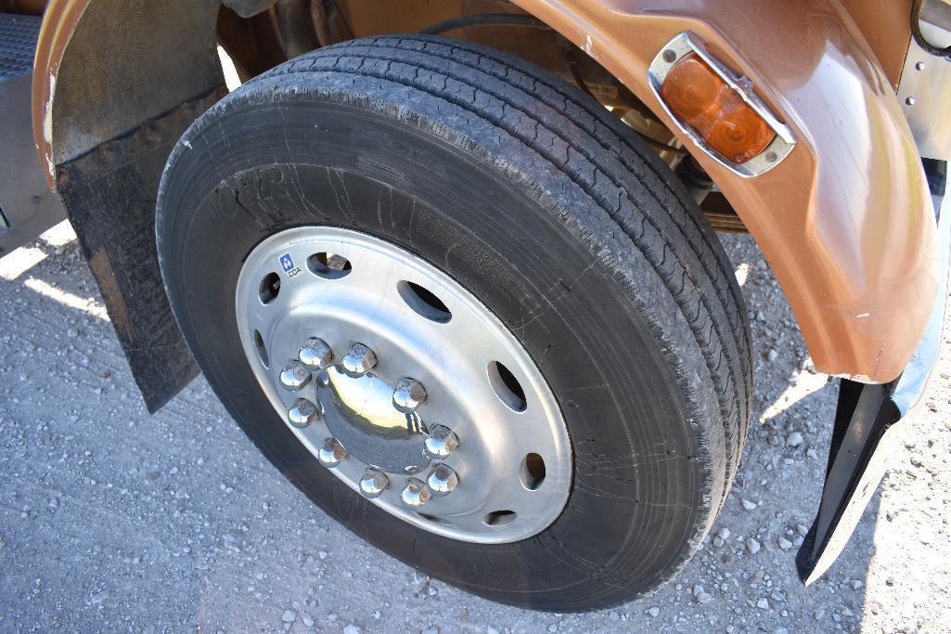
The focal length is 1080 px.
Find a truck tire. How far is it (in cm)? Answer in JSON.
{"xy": [465, 316], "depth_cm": 149.7}
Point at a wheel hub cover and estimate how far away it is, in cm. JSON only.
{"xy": [404, 383], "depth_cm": 159.3}
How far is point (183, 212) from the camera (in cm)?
166.5
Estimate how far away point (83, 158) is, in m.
1.771
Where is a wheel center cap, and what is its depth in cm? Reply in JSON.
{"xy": [372, 421], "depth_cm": 169.4}
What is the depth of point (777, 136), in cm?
125.4
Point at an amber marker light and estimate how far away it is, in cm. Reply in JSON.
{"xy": [715, 110], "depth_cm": 125.2}
